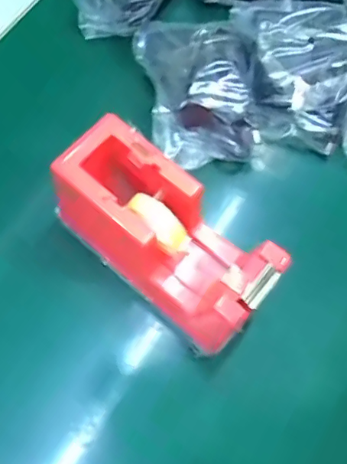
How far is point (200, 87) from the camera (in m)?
0.350
